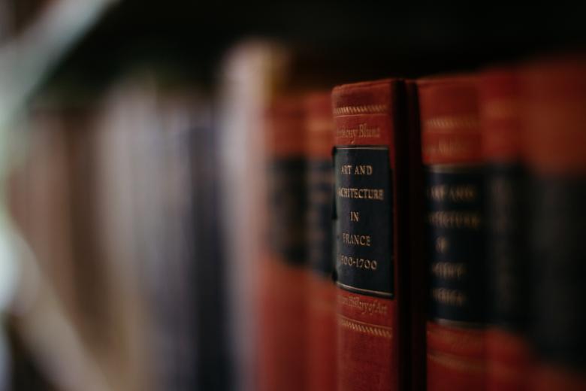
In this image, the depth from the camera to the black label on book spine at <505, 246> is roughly 20.9 inches.
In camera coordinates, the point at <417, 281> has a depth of 20.2 inches.
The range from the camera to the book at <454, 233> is 20.6 inches.
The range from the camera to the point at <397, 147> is 19.7 inches.
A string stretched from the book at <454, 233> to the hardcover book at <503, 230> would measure 1.1 inches.
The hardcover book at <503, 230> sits 20.9 inches from the camera.
